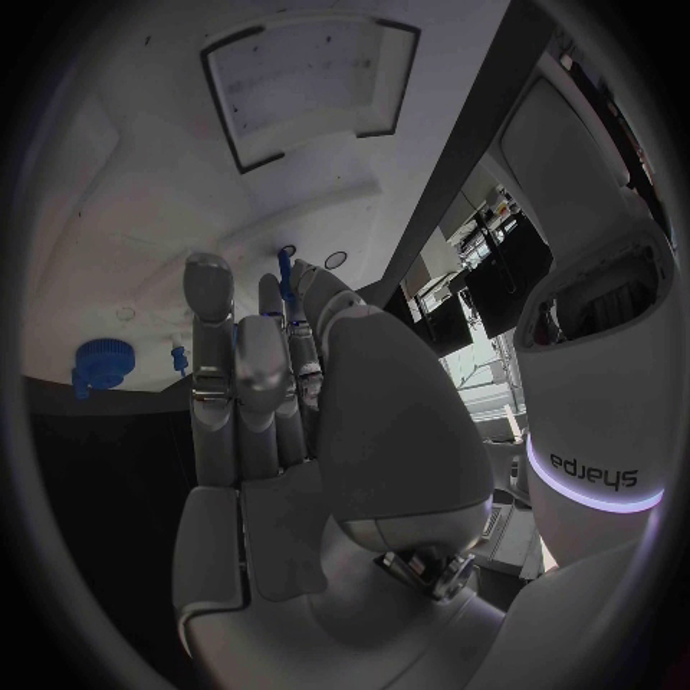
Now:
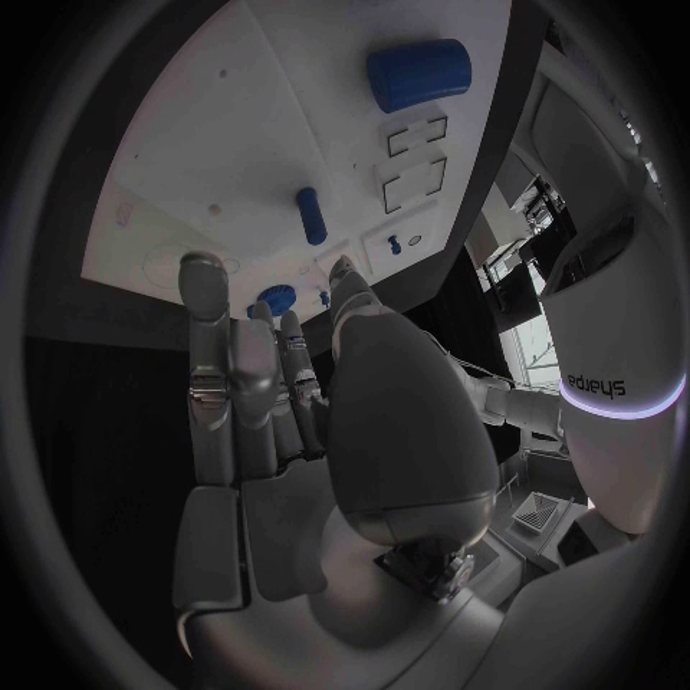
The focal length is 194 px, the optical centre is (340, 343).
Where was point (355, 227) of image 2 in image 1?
[197, 225]
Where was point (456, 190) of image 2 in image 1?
[415, 174]
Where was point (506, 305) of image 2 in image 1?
[437, 335]
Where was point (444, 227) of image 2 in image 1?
[385, 245]
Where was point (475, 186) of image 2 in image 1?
[442, 178]
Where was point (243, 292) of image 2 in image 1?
[50, 351]
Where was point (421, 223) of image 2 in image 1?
[347, 227]
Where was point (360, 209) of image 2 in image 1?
[193, 175]
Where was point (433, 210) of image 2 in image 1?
[371, 203]
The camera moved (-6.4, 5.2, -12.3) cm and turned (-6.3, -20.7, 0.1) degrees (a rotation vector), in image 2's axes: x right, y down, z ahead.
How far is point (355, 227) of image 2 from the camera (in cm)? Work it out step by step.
Match in image 1: (197, 225)
Lens distortion: too large to triangulate
Estimated depth: about 22.0 cm
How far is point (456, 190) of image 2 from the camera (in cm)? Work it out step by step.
Match in image 1: (415, 174)
Lens distortion: too large to triangulate
Estimated depth: about 20.3 cm
